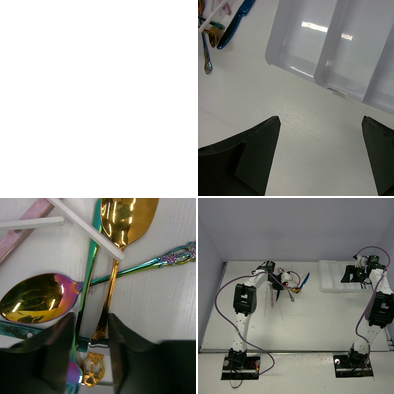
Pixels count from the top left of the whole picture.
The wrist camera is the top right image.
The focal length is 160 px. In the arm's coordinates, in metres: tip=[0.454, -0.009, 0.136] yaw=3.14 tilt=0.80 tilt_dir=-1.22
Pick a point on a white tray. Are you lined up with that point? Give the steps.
White tray: pixel (292, 70)
Where the gripper would land if lowered vertically: (347, 101)
Offset right in the picture ~ -0.101 m
Offset up in the picture ~ 0.053 m
Picture right, in the arm's axes = (cos(yaw), sin(yaw)) = (cos(3.14), sin(3.14)) = (-1.000, 0.002)
Picture up, in the arm's axes = (-sin(yaw), cos(yaw)) = (-0.002, -1.000)
Move = offset right * picture right + offset up * picture up = -0.101 * (-1.000, 0.002) + 0.053 * (-0.002, -1.000) = (0.101, -0.053) m
Goal = tip + move = (0.454, -0.009) + (0.101, -0.053) = (0.555, -0.062) m
Distance to move = sqrt(0.101**2 + (-0.053)**2) = 0.114 m
Lined up (within 0.02 m)? 0.114 >= 0.02, so no
